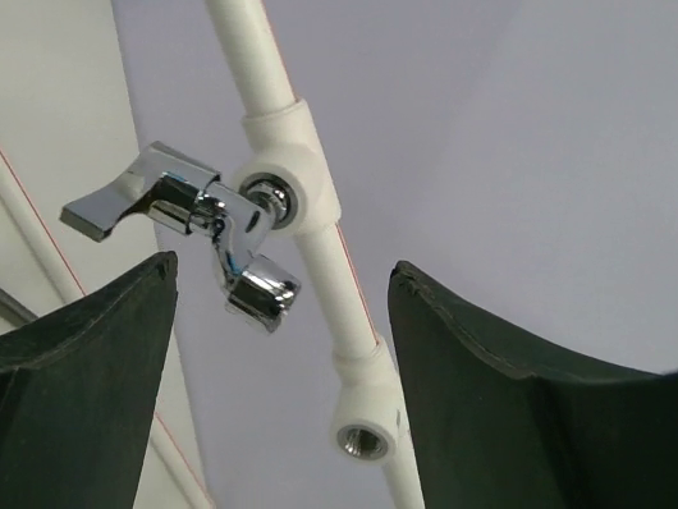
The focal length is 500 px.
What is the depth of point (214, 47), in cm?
74.8
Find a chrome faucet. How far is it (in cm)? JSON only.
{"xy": [196, 230], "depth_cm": 18.1}
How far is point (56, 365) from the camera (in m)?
0.072
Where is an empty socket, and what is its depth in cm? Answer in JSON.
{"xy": [363, 443], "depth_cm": 28.3}
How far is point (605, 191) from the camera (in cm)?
58.9
